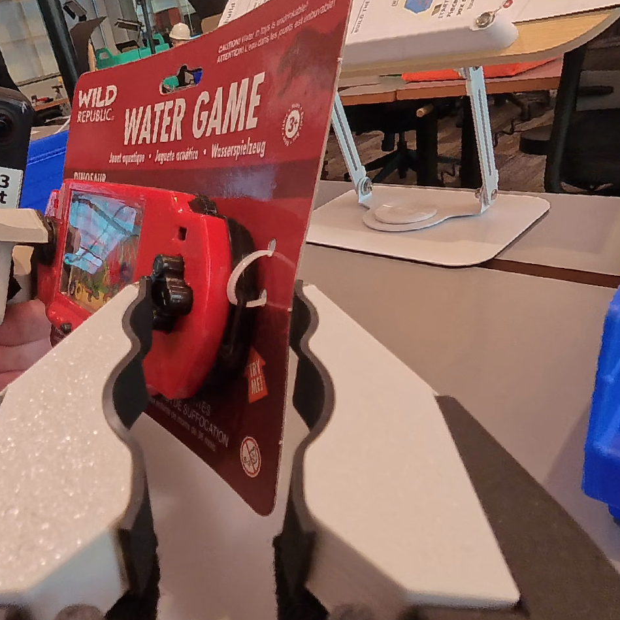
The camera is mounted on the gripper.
**I need the depth offset of pixel (x=156, y=114) relative to pixel (x=366, y=440), please. Give it in cm. Roughly is fine.**
10 centimeters.

**Guess how far pixel (x=25, y=406) is from the lens. Give it in cm. Roughly is fine.**
8 centimeters.

**Range to pixel (x=289, y=579) in cm? Roughly is fine.**
22 centimeters.

**camera-to-pixel (x=615, y=226) minus camera-to-pixel (x=522, y=506) in cm? Roughly is fine.**
43 centimeters.

**What's the distance to pixel (x=492, y=154) from the camera position in cm? Roughly is fine.**
52 centimeters.

